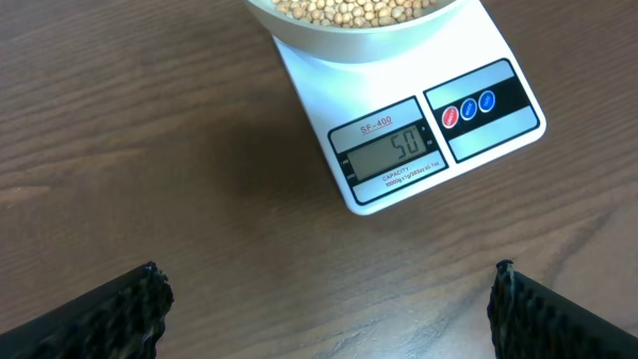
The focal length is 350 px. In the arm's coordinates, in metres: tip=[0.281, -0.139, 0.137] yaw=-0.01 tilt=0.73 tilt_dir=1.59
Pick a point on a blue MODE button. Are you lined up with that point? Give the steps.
Blue MODE button: pixel (486, 101)
Where the gripper would land if lowered straight down: (334, 274)
Gap right in the picture ≈ 0.105 m
Gap up in the picture ≈ 0.117 m
Picture right, in the arm's axes = (cos(yaw), sin(yaw)) = (cos(-0.01), sin(-0.01)) = (1.000, -0.010)
Picture up, in the arm's axes = (-sin(yaw), cos(yaw)) = (0.010, 1.000)
Move = gap right * picture right + gap up * picture up = 0.105 * (1.000, -0.010) + 0.117 * (0.010, 1.000) = (0.106, 0.116) m
Goal = tip + move = (0.281, -0.139) + (0.106, 0.116) = (0.387, -0.023) m
Distance to move = sqrt(0.106^2 + 0.116^2) = 0.157 m
Lined up (within 0.02 m)? 0.157 >= 0.02, so no
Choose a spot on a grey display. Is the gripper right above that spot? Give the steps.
Grey display: pixel (398, 146)
Where the gripper would land if lowered straight down: (334, 274)
Gap right in the picture ≈ 0.043 m
Gap up in the picture ≈ 0.084 m
Picture right, in the arm's axes = (cos(yaw), sin(yaw)) = (cos(-0.01), sin(-0.01)) = (1.000, -0.010)
Picture up, in the arm's axes = (-sin(yaw), cos(yaw)) = (0.010, 1.000)
Move = gap right * picture right + gap up * picture up = 0.043 * (1.000, -0.010) + 0.084 * (0.010, 1.000) = (0.044, 0.084) m
Goal = tip + move = (0.281, -0.139) + (0.044, 0.084) = (0.325, -0.055) m
Distance to move = sqrt(0.044^2 + 0.084^2) = 0.095 m
Lined up (within 0.02 m)? 0.095 >= 0.02, so no
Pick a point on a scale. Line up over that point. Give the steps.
Scale: pixel (420, 114)
Where the gripper would land if lowered straight down: (334, 274)
Gap right in the picture ≈ 0.058 m
Gap up in the picture ≈ 0.107 m
Picture right, in the arm's axes = (cos(yaw), sin(yaw)) = (cos(-0.01), sin(-0.01)) = (1.000, -0.010)
Picture up, in the arm's axes = (-sin(yaw), cos(yaw)) = (0.010, 1.000)
Move = gap right * picture right + gap up * picture up = 0.058 * (1.000, -0.010) + 0.107 * (0.010, 1.000) = (0.059, 0.106) m
Goal = tip + move = (0.281, -0.139) + (0.059, 0.106) = (0.340, -0.033) m
Distance to move = sqrt(0.059^2 + 0.106^2) = 0.121 m
Already lined up (within 0.02 m)? 0.121 >= 0.02, so no
